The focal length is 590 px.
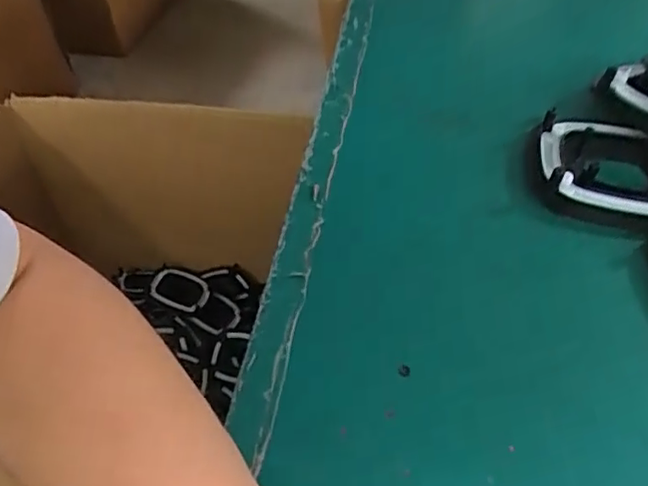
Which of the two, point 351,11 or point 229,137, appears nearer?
point 351,11

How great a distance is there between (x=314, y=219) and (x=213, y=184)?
80.1 cm

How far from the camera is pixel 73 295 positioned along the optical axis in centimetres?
25.6

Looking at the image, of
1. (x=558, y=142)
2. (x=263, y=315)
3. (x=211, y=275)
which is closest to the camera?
(x=263, y=315)

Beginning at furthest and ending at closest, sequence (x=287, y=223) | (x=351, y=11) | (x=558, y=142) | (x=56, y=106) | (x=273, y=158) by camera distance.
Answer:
(x=273, y=158), (x=56, y=106), (x=351, y=11), (x=558, y=142), (x=287, y=223)

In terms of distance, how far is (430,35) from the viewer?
0.61 m

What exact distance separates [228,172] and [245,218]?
0.473 ft

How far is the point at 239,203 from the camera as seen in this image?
1.16 metres

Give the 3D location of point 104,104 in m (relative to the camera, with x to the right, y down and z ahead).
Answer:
(-0.325, -0.205, 0.883)

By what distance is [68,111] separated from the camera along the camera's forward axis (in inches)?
35.57

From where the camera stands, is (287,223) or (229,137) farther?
(229,137)

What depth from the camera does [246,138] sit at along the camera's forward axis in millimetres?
955

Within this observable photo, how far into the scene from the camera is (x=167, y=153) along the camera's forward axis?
1.06 meters

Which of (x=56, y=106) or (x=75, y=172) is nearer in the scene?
(x=56, y=106)

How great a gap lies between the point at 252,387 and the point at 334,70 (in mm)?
269

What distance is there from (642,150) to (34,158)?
94.3cm

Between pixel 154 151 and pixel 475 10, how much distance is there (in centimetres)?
62.2

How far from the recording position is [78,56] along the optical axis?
2.41 meters

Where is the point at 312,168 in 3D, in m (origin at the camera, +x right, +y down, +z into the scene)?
(-0.007, -0.047, 0.371)

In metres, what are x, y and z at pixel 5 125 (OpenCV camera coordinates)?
(-0.512, -0.188, 0.961)

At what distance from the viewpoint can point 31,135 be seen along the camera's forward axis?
3.161ft

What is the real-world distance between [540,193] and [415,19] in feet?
0.99

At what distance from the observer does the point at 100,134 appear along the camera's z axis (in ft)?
3.17
